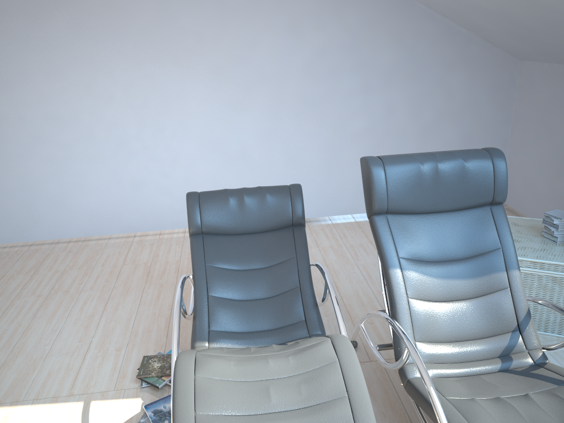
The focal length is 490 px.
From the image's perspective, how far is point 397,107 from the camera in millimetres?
4773

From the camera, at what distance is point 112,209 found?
4.78m

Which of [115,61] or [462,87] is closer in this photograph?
[115,61]

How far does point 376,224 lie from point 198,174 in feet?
8.78

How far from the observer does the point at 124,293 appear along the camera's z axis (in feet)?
12.6

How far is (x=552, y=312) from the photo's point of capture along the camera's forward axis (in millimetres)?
3041

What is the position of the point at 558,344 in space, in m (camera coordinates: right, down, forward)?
(1.26, 0.60, 2.22)

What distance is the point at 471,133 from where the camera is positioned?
4.95 metres

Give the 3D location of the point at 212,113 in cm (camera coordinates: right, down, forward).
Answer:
(-65, -92, 458)

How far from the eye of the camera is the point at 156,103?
4.49m

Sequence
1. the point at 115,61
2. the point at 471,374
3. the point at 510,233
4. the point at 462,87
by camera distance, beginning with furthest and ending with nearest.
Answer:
1. the point at 462,87
2. the point at 115,61
3. the point at 510,233
4. the point at 471,374

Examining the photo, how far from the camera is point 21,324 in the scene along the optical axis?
3469mm

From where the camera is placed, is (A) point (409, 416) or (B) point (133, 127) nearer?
(A) point (409, 416)

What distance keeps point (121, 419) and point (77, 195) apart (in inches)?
107

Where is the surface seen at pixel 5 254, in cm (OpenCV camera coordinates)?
(-263, 41, 464)

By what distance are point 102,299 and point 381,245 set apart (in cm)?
236

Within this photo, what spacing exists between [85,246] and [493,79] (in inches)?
169

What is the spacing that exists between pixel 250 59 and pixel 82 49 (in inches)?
57.7

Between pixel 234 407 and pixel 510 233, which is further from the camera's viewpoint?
pixel 510 233

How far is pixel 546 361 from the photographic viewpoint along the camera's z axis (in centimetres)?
225

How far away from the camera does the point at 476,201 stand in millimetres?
2521

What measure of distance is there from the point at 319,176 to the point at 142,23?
2.15 metres

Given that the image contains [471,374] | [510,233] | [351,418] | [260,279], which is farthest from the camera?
[260,279]
